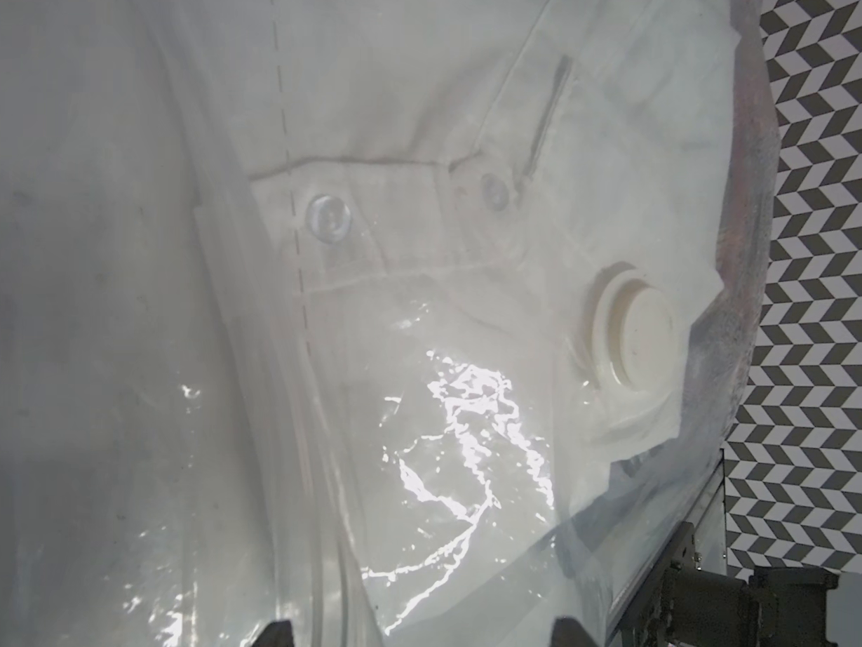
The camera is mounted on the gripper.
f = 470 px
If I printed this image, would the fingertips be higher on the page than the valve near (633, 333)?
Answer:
No.
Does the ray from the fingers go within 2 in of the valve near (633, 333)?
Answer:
no
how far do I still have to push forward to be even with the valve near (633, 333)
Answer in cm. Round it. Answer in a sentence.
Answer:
Counting only the direction the gripper points, the valve near (633, 333) is ahead of the jaw tips by 11 cm.
